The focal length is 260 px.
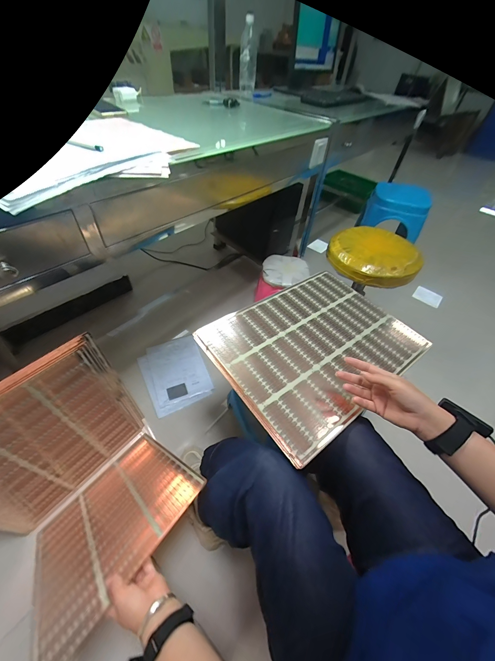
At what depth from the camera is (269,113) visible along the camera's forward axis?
103.8cm

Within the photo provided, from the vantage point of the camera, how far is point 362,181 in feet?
7.106

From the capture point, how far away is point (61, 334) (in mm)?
1118

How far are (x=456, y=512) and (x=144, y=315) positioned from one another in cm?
136.1

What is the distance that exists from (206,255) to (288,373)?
1243 millimetres

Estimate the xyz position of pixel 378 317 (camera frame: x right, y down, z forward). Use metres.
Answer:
(0.341, -0.035, 0.657)

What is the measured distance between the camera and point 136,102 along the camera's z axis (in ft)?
2.726

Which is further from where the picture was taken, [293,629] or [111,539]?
[111,539]

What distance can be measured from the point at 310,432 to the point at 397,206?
4.293 feet

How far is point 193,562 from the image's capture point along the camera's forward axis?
0.671 metres

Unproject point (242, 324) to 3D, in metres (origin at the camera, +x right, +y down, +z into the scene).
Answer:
(-0.011, -0.014, 0.600)

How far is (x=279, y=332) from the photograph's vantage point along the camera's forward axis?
600 millimetres

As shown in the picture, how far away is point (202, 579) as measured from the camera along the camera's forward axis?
65.4 centimetres

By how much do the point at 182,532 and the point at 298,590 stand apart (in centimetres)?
47.3

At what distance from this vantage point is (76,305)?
1.124 meters

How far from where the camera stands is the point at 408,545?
15.72 inches

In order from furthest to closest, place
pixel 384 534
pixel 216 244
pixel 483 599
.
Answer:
pixel 216 244 > pixel 384 534 > pixel 483 599

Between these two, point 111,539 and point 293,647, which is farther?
point 111,539

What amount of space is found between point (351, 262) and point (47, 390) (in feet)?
3.424

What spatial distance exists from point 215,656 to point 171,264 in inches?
56.74

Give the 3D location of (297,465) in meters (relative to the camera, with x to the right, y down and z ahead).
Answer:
(0.084, 0.224, 0.423)

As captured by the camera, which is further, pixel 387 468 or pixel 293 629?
pixel 387 468

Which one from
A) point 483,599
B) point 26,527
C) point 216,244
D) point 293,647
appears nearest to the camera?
point 483,599
